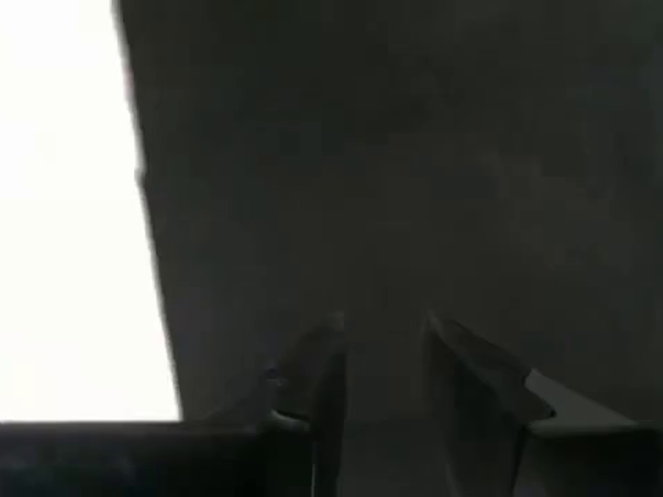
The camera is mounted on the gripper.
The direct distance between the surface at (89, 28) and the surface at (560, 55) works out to 0.199 metres.
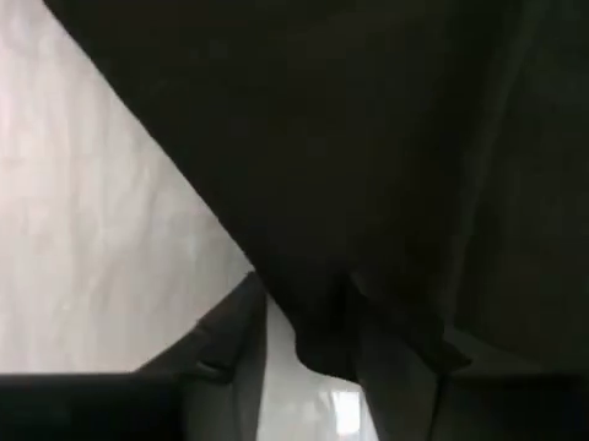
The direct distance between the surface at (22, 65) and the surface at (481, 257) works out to 0.134 metres.
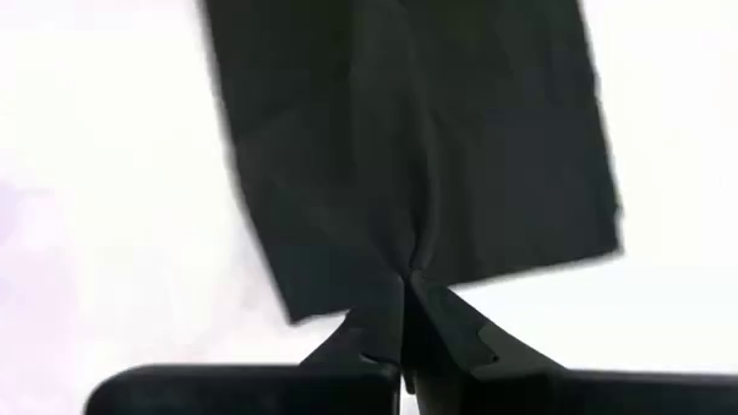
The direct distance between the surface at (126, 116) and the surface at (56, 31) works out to 0.072 metres.
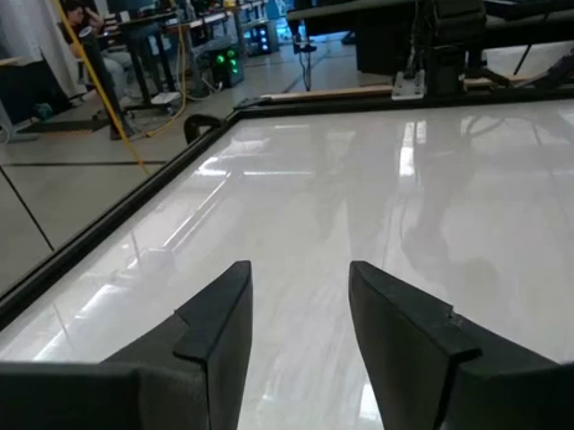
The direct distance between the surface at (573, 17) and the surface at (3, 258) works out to 2.739 metres.
